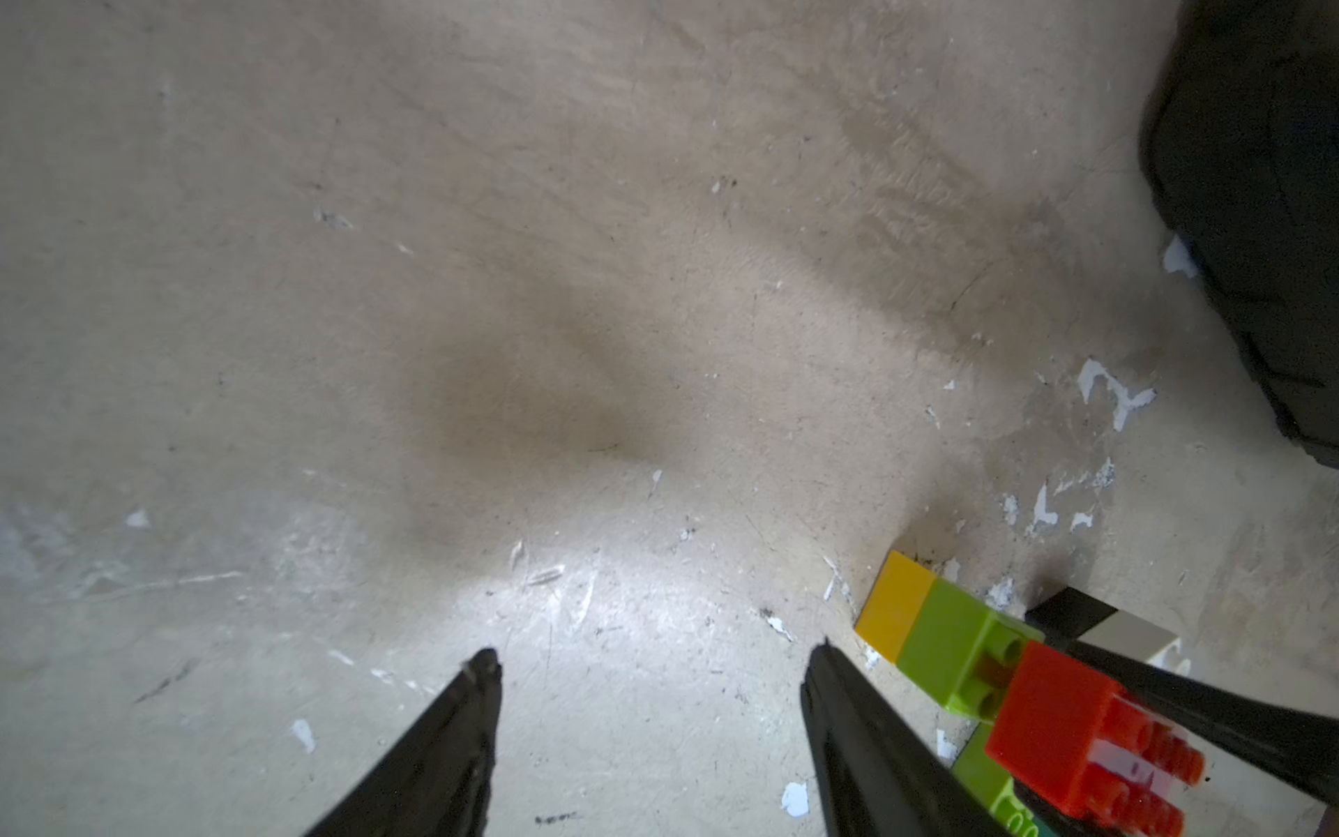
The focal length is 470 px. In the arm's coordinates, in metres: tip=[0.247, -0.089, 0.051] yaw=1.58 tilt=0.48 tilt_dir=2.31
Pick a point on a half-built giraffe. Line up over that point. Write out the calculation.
Half-built giraffe: at (955, 652)
Going straight down, the gripper lands at: (611, 576)
Gap right in the picture ~ 0.098 m
Gap up in the picture ~ -0.026 m
Picture right, in the arm's axes = (cos(yaw), sin(yaw)) = (cos(1.58), sin(1.58)) = (-0.009, 1.000)
Picture up, in the arm's axes = (-sin(yaw), cos(yaw)) = (-1.000, -0.009)
Move = gap right * picture right + gap up * picture up = 0.098 * (-0.009, 1.000) + (-0.026) * (-1.000, -0.009) = (0.025, 0.098) m
Goal = tip + move = (0.247, -0.089) + (0.025, 0.098) = (0.272, 0.009) m
Length of the move = sqrt(0.025**2 + 0.098**2) = 0.101 m
Lined up before the move (within 0.02 m)? 0.101 >= 0.02, so no
